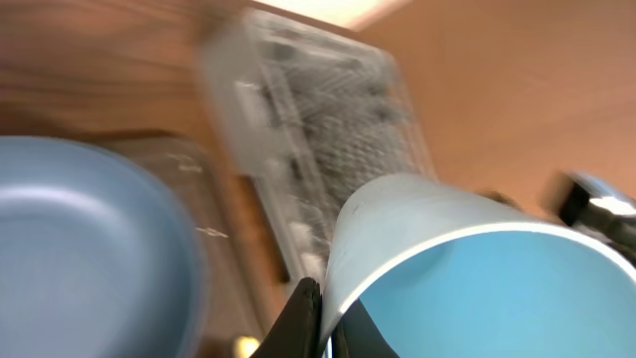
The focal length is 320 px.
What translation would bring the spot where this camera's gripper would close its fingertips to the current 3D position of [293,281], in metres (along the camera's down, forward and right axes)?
(0.093, 0.306, -0.032)

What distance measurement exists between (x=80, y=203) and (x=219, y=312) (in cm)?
17.0

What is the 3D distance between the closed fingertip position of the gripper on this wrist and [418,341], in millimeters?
61

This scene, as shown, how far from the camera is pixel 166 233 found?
271 millimetres

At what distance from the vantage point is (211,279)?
0.340 metres

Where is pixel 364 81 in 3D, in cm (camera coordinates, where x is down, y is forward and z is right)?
(-22.4, 72.9, 9.9)

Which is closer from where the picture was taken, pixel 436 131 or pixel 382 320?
pixel 382 320

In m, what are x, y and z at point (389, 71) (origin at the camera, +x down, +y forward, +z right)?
(-0.263, 0.778, 0.166)

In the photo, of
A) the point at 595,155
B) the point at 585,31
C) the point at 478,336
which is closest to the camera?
the point at 478,336

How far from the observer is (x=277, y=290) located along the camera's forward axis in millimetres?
412

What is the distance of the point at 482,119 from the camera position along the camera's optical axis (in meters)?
0.773

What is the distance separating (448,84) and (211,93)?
23.90 inches

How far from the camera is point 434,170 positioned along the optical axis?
0.855m

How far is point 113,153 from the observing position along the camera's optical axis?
0.289m

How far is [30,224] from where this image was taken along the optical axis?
0.229 metres

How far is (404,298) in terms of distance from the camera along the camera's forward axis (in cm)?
14.2

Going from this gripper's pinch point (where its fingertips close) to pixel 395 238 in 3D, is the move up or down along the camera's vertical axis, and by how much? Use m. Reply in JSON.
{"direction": "up", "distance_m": 0.019}

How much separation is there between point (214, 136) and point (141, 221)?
0.154 metres

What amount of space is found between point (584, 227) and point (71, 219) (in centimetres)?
39.9

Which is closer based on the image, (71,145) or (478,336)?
(478,336)

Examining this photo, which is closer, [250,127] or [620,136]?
[250,127]

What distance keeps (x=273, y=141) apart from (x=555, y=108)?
67.2 centimetres

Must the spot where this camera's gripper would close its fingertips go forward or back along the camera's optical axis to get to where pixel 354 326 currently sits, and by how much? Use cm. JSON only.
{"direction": "back", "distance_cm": 3.1}

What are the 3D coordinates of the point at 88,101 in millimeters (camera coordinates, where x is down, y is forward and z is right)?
(-70, 286, -207)

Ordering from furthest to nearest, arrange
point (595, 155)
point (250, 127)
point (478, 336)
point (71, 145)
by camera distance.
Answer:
point (595, 155)
point (250, 127)
point (71, 145)
point (478, 336)

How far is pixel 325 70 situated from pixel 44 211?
488mm

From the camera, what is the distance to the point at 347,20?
2.622 feet
